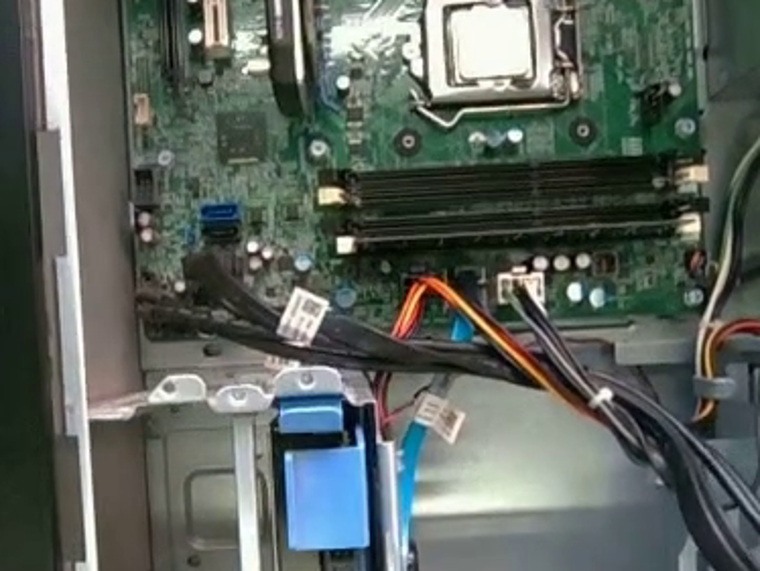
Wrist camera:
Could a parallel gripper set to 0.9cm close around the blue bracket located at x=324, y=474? No
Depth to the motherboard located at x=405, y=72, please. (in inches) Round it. 14in
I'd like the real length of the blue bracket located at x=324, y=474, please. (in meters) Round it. 0.04m
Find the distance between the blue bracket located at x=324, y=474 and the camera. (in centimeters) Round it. 21cm
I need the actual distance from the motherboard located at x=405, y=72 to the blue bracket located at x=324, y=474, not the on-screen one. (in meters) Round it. 0.21m
